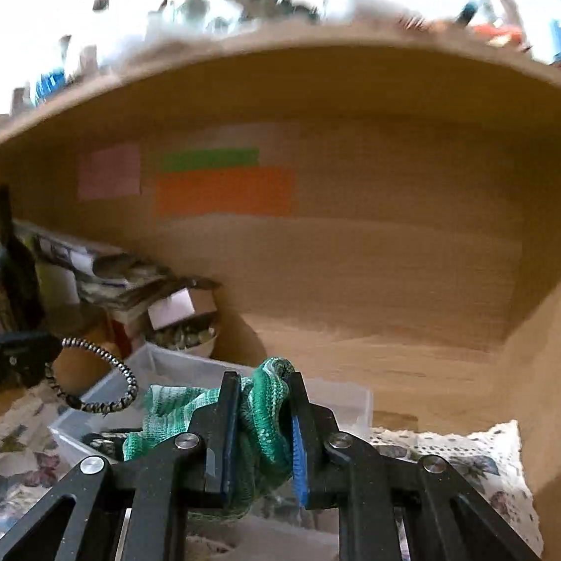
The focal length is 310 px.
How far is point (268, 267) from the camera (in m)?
0.416
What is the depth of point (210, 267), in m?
0.442
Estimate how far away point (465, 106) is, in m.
0.184
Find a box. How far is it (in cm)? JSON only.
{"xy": [188, 302], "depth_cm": 39.0}
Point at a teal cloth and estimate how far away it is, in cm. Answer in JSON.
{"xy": [263, 466], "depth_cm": 9.4}
